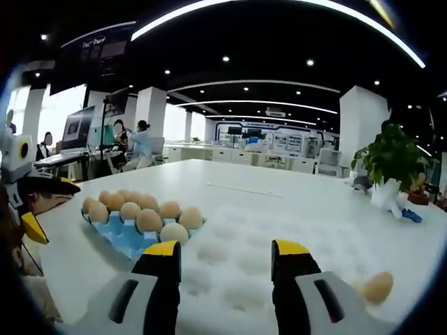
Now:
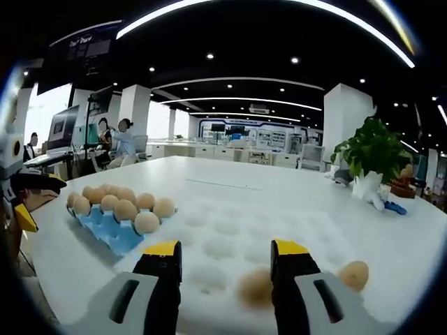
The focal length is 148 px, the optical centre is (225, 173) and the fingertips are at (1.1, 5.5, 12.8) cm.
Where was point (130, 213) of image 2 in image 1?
[155, 223]
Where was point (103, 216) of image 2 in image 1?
[124, 226]
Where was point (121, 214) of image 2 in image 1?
[144, 224]
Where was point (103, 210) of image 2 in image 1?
[123, 219]
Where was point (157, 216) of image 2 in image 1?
[182, 226]
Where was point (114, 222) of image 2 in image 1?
[135, 232]
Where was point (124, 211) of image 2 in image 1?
[147, 220]
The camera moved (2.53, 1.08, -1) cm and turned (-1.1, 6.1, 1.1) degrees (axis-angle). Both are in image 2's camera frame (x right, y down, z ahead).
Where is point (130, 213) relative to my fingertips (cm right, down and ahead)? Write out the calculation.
Same point in image 1: (155, 223)
Lens distortion: noticeable, but triangulation still works here
Corrected for the turn = (155, 223) rotated by (1.1, -6.1, -1.1) degrees = (136, 224)
Shift in y = 224 - 213 = 11 px
Pixels from centre = 224 - 173 = 51 px
Depth = (focal length * move down - pixels from centre * move ahead) / shift = (148 * 1.08 - 51 * (-1)) / 11 = (159.84 - (-51)) / 11 = 210.84 / 11 = 19.2 cm
Right of the camera: about -15.0 cm
Down from the camera: about 6.3 cm
Offset = (right, down, depth) - fingertips = (-15.0, 6.3, 19.2) - (1.1, 5.5, 12.8) = (-16.1, 0.8, 6.4) cm
Would closing now pinch that exact spot? no
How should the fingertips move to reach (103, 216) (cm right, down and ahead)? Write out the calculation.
Same point in image 1: (124, 226)
Lens distortion: noticeable, but triangulation still works here
Corrected for the turn = (124, 226) rotated by (1.1, -6.1, -1.1) degrees = (101, 229)
Shift in y = 229 - 216 = 13 px
Pixels from centre = 229 - 173 = 56 px
Depth = (focal length * move down - pixels from centre * move ahead) / shift = (148 * 1.08 - 56 * (-1)) / 13 = (159.84 - (-56)) / 13 = 215.84 / 13 = 16.6 cm
Right of the camera: about -19.3 cm
Down from the camera: about 6.9 cm
Offset = (right, down, depth) - fingertips = (-19.3, 6.9, 16.6) - (1.1, 5.5, 12.8) = (-20.4, 1.4, 3.8) cm
Would closing now pinch that exact spot? no
